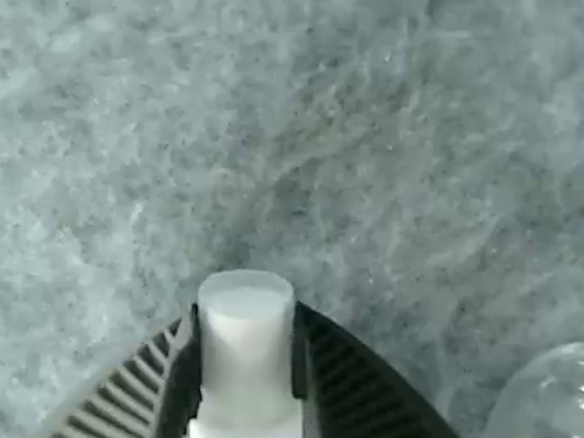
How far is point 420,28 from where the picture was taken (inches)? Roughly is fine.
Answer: Looks like 5 inches.
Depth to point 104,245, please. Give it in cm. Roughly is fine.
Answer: Maybe 13 centimeters.
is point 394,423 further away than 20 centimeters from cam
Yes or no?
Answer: No
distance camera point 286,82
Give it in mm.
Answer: Roughly 128 millimeters from the viewpoint.
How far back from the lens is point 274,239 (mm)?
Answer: 131 millimeters or so.
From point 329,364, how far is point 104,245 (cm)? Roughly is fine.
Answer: Approximately 5 centimeters.
